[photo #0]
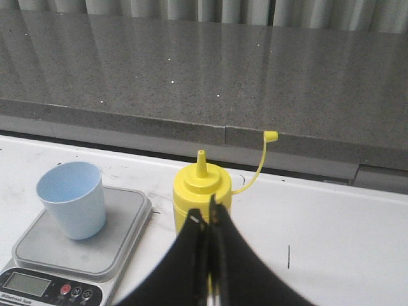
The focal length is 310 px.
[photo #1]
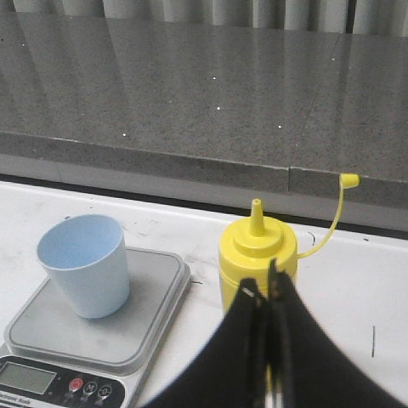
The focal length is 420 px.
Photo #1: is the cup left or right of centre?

left

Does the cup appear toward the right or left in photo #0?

left

